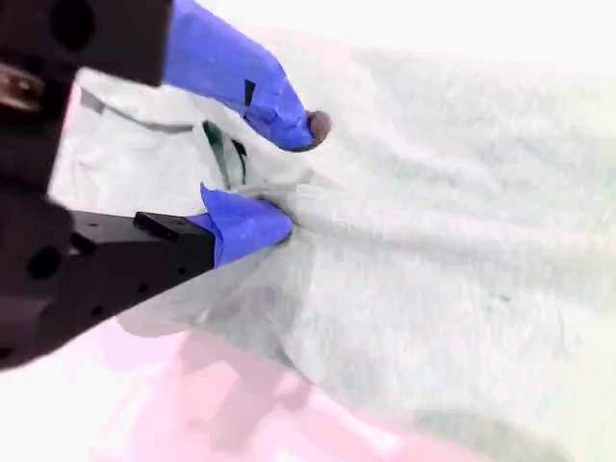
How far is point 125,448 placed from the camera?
0.188m

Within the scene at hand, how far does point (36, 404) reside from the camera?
221 mm

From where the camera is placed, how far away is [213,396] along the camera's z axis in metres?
0.175

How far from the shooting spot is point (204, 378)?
7.04 inches

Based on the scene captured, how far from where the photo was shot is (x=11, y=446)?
218mm

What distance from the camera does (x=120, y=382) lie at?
0.657ft

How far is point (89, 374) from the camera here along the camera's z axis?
21.1cm

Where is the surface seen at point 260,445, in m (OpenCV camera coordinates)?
(-0.026, 0.092, 0.160)

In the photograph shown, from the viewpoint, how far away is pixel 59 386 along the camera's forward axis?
218 millimetres

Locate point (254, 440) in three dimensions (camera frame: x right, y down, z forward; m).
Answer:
(-0.029, 0.091, 0.161)

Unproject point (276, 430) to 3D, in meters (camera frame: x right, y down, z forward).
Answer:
(-0.020, 0.086, 0.158)

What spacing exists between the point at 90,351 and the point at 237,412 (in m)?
0.097

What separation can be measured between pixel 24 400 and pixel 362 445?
0.634 ft

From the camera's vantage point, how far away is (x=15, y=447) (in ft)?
0.709
